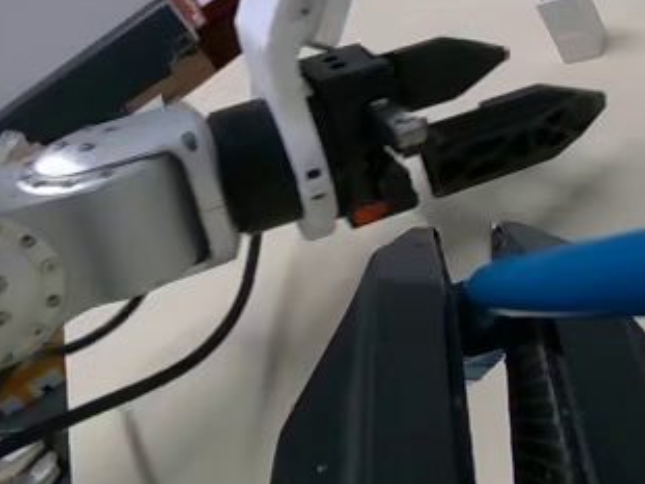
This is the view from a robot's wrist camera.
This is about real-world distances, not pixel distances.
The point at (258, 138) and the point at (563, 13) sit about 16.6 centimetres from each other.
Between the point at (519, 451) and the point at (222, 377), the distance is 27.8 centimetres.
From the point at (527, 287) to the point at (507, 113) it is 22.3 centimetres.
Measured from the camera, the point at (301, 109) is 27.5 centimetres away.
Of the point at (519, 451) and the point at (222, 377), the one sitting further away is the point at (222, 377).
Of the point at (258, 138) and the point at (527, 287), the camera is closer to the point at (527, 287).
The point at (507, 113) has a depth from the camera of 28.1 centimetres.
